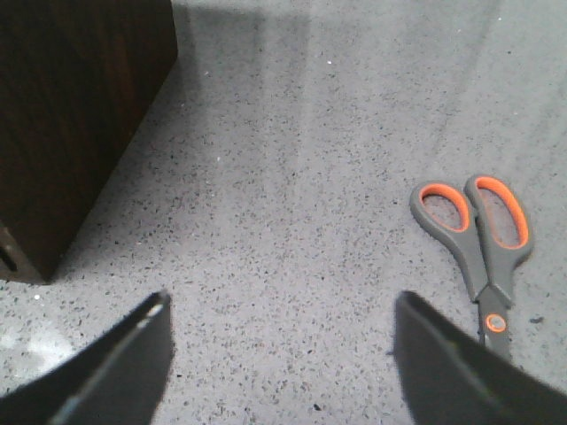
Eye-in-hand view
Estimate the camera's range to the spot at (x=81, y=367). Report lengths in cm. It's roughly 7.8 cm from the lens.
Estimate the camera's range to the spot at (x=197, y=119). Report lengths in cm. It's roughly 36.3 cm from the lens.
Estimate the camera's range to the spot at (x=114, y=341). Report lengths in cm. It's roughly 8.7 cm from the lens.
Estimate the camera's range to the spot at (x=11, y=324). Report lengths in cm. It's roughly 24.2 cm from the lens.
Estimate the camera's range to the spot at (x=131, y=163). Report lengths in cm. It's roughly 32.6 cm from the lens.
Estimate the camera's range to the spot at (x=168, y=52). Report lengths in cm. It's roughly 39.6 cm from the lens.
